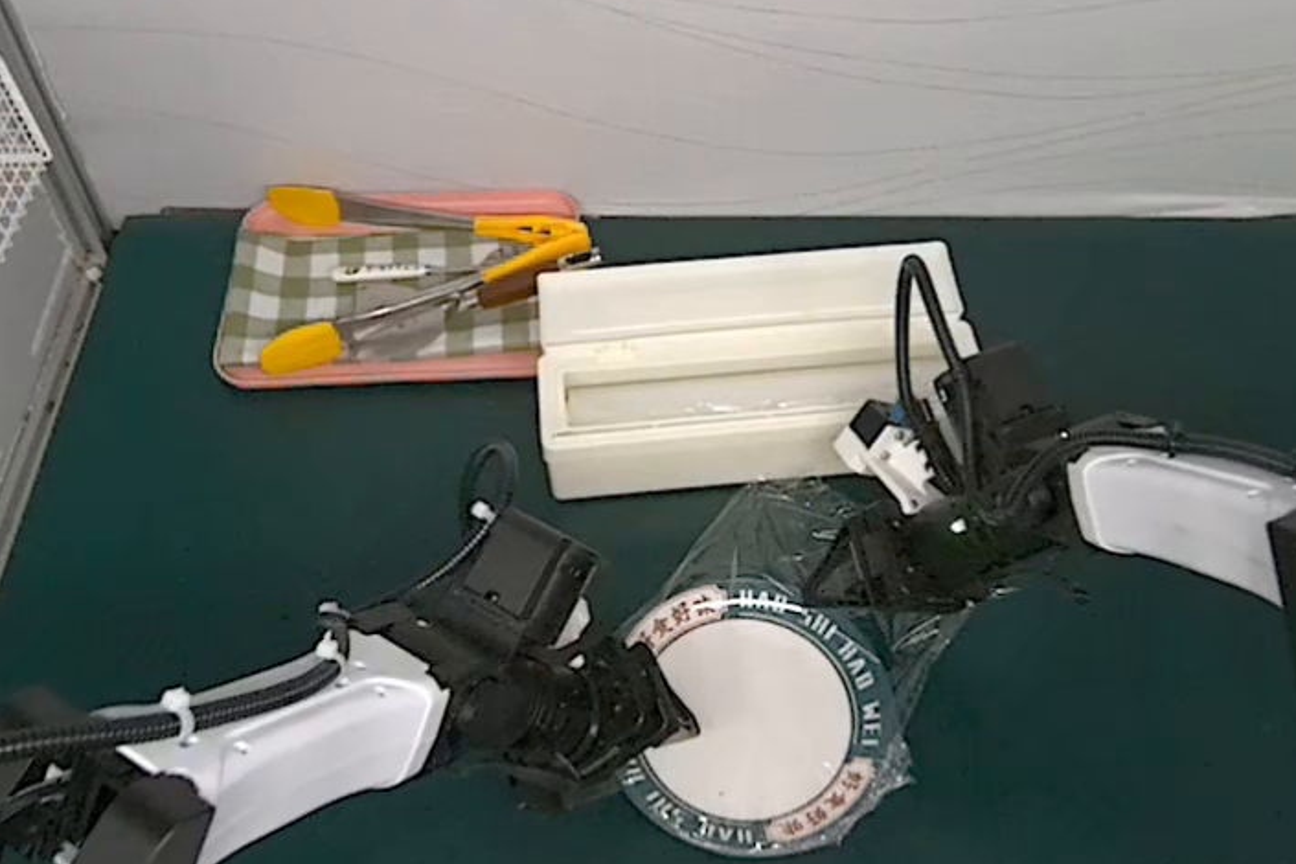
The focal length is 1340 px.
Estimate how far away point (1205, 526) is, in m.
0.639
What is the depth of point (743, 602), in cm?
96.7
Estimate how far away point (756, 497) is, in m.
1.035
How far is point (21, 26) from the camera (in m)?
1.084
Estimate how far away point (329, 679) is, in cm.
58.0
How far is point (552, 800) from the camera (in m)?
0.793
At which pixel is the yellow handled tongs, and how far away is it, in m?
(510, 256), 1.167 m
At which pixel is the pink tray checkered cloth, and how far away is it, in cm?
(388, 293), 117.3 cm
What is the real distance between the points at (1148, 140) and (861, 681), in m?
0.585
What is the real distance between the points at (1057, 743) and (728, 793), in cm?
21.9
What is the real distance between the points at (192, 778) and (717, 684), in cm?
48.1
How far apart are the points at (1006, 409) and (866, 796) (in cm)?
26.6
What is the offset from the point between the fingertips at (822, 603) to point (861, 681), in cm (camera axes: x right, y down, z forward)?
2.4, 4.8, -3.0
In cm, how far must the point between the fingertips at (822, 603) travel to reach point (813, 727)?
9.0
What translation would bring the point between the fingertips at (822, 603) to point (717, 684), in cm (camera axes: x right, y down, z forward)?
-7.6, 4.7, -4.3
